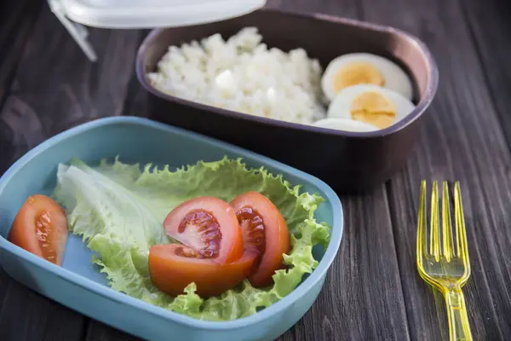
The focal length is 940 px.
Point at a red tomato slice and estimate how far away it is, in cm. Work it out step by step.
Location: (195, 270)
Edges: (149, 267), (248, 274)
Size in the image = √((248 − 149)² + (274 − 267)²) = 99 px
Real size ≈ 4.7 cm
Depth = focal length × real size ÷ size in the image = 940 × 4.7 ÷ 99 = 44.6 cm
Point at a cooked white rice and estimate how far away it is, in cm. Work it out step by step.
Location: (244, 77)
Edges: (158, 63), (320, 90)
Size in the image = √((320 − 158)² + (90 − 63)²) = 164 px
Real size ≈ 9.9 cm
Depth = focal length × real size ÷ size in the image = 940 × 9.9 ÷ 164 = 56.7 cm
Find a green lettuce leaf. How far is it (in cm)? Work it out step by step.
Location: (145, 206)
Edges: (55, 196), (326, 242)
Size in the image = √((326 − 55)² + (242 − 196)²) = 275 px
Real size ≈ 14.4 cm
Depth = focal length × real size ÷ size in the image = 940 × 14.4 ÷ 275 = 49.2 cm
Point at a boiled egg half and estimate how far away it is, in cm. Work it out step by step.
Location: (364, 74)
Edges: (324, 72), (409, 77)
Size in the image = √((409 − 324)² + (77 − 72)²) = 85 px
Real size ≈ 5.2 cm
Depth = focal length × real size ÷ size in the image = 940 × 5.2 ÷ 85 = 57.5 cm
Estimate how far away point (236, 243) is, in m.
0.448
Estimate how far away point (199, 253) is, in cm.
45.6
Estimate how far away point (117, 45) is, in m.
0.636
